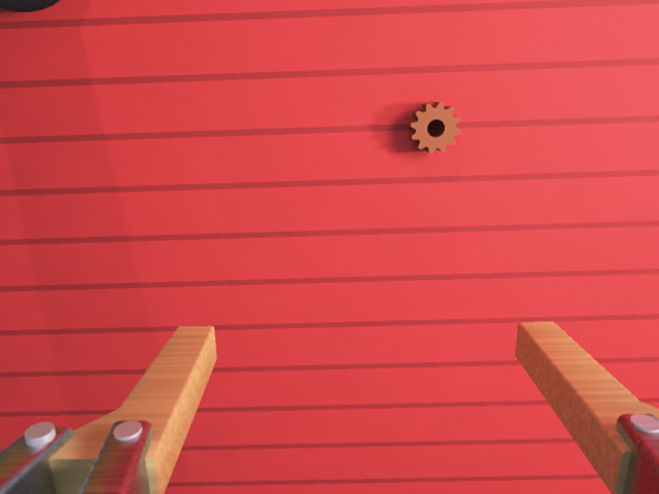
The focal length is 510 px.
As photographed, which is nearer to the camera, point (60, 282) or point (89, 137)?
point (89, 137)

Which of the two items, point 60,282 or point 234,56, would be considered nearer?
point 234,56

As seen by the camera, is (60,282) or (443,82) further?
(60,282)

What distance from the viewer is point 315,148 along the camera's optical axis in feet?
1.146

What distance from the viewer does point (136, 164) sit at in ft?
1.161

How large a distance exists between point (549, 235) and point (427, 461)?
0.686ft

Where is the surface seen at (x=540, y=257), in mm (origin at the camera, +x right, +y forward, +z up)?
(153, 370, -8)

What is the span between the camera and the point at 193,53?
1.090 ft

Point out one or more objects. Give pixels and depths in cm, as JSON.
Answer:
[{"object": "gear", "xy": [443, 131], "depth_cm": 33.1}]

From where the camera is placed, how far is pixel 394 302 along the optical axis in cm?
38.2

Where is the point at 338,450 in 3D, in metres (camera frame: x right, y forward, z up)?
(0.007, 0.421, -0.168)

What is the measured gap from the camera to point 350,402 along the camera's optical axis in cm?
40.8

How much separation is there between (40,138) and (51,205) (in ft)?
0.153

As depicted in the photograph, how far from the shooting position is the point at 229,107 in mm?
342

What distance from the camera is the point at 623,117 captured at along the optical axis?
34.1 centimetres

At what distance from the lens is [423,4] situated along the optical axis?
32.2 centimetres

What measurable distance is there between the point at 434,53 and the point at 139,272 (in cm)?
25.7

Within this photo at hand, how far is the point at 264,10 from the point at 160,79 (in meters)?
0.082
